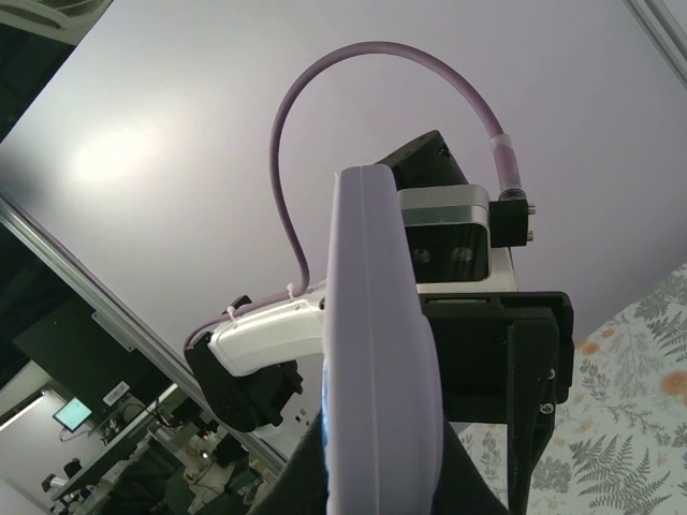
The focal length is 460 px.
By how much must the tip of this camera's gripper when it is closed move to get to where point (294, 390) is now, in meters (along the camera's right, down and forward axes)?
(-0.066, 0.125, 0.464)

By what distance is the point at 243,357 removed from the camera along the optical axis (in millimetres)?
472

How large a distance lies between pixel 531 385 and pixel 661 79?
773mm

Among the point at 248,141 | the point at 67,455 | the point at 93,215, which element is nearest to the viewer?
the point at 248,141

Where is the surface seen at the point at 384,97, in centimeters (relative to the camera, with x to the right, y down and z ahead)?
(7.0, -26.6, 76.2)

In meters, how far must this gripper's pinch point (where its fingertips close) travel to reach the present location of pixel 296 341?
0.340

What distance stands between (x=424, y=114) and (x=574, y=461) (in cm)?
57.0

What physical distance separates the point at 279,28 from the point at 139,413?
2.748ft

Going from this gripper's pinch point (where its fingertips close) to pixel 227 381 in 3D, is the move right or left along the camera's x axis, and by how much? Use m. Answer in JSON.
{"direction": "left", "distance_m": 0.131}

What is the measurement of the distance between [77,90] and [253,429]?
654 millimetres

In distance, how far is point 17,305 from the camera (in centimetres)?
370.7

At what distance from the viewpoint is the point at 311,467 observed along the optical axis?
7.2 centimetres

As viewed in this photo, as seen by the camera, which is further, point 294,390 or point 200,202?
point 200,202

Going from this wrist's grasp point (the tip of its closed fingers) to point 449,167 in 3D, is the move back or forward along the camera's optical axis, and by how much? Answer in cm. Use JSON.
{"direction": "forward", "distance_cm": 18.2}

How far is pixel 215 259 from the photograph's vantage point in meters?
0.860

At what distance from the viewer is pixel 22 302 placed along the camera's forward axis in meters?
3.704

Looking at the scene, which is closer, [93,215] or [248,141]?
[248,141]

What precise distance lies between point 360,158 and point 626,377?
536 millimetres

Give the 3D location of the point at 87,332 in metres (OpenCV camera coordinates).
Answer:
(-0.522, 0.153, 0.974)

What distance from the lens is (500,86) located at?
74.3 centimetres

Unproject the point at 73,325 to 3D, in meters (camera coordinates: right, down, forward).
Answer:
(-0.546, 0.139, 0.968)

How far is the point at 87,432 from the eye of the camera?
356.5 cm

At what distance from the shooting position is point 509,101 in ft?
2.451

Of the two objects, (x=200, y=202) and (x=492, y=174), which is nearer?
(x=492, y=174)

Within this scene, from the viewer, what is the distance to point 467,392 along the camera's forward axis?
0.239 metres

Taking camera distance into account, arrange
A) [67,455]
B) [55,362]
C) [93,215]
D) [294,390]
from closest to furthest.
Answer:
[294,390], [93,215], [55,362], [67,455]

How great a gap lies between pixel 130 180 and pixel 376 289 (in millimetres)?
863
